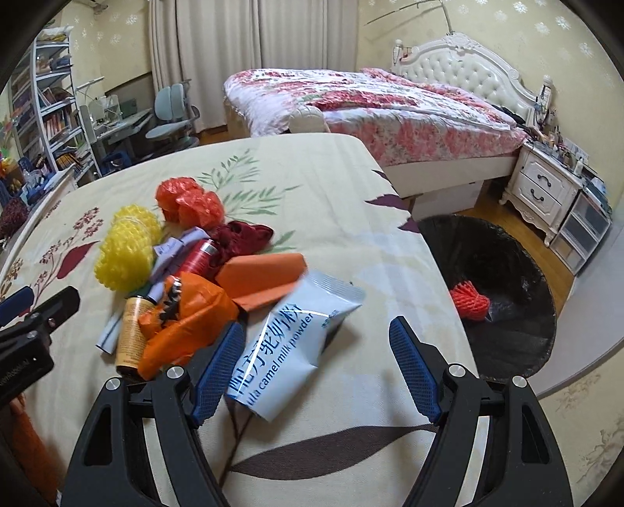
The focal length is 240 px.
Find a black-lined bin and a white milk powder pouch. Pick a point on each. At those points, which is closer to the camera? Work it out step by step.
Black-lined bin: at (503, 288), depth ~ 31.5 cm
White milk powder pouch: at (289, 343), depth ~ 11.0 cm
Compare the depths: 11.0 < 31.5
Closer to the camera: white milk powder pouch
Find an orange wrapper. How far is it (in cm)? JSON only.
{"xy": [187, 318], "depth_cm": 10.4}
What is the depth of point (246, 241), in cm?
16.4
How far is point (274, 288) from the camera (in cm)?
15.1
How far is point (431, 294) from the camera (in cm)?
16.3
